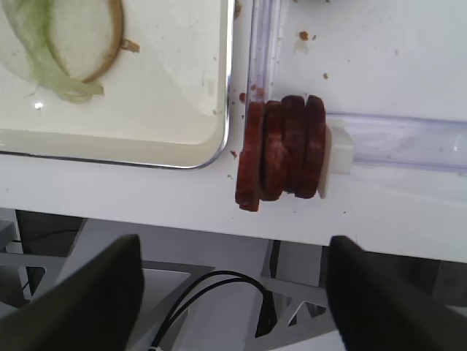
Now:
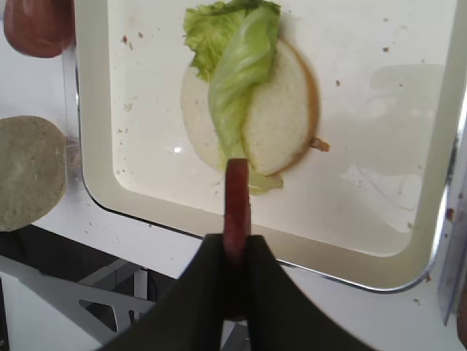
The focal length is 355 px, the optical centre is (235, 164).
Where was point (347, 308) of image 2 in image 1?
[179, 195]
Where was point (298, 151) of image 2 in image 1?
[107, 53]
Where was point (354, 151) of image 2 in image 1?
[160, 50]
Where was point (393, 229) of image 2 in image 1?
[203, 118]
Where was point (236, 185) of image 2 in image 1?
moved
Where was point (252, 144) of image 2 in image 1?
[61, 49]
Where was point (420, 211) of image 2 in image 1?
[220, 98]
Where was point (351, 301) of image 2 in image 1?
[181, 188]
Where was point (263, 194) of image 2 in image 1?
[86, 101]
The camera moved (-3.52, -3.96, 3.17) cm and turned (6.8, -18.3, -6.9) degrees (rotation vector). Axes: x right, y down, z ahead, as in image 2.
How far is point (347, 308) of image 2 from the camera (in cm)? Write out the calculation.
Match in image 1: (179, 195)
Lens distortion: small
With the camera's turn undone = (179, 195) rotated by (-6.8, 18.3, 6.9) degrees = (287, 238)
Shift in y = 238 - 308 = -70 px
Pixels from centre = 238 - 164 = 74 px
Depth = (focal length · move down - pixels from centre · move ahead) / shift = (355 · (-3.96) - 74 · 3.17) / (-70) = (-1405.8 - 234.58) / (-70) = -1640.38 / (-70) = 23.4 cm
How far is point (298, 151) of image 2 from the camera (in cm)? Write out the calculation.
Match in image 1: (107, 53)
Lens distortion: small
With the camera's turn undone = (107, 53) rotated by (-6.8, 18.3, 6.9) degrees = (238, 96)
Shift in x = 238 - 298 = -60 px
Pixels from centre = 238 - 235 = 3 px
Depth = (focal length · move right - pixels from centre · move ahead) / shift = (355 · (-3.52) - 3 · 3.17) / (-60) = (-1249.6 - 9.51) / (-60) = -1259.11 / (-60) = 21.0 cm
